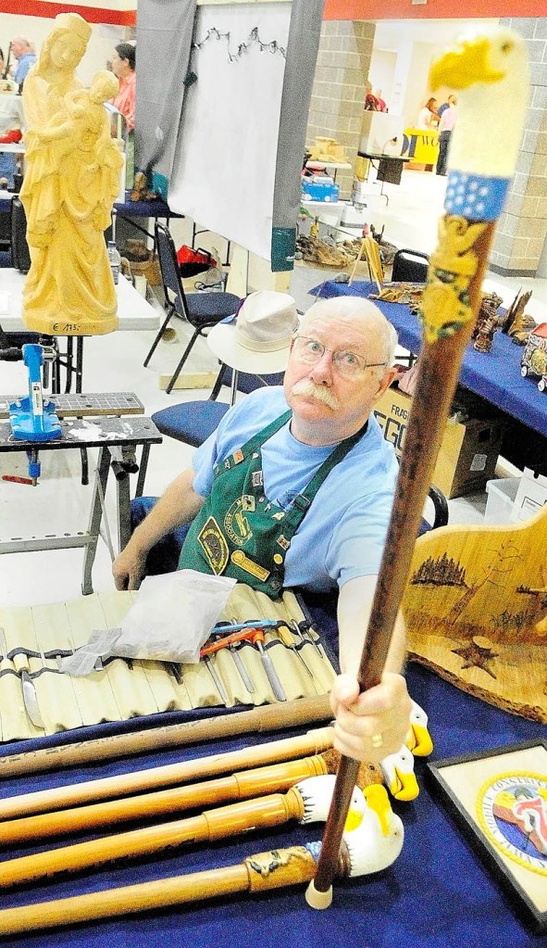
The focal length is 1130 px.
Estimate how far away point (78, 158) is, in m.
2.93
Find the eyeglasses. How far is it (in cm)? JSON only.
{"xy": [338, 357], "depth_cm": 176.0}
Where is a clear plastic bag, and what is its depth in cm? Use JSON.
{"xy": [160, 621], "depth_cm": 161.3}
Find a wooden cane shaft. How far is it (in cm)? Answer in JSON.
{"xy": [404, 532], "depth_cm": 102.3}
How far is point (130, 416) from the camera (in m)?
2.83
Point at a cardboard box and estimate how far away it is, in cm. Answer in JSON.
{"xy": [455, 446], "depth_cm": 373.6}
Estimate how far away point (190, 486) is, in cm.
210.9
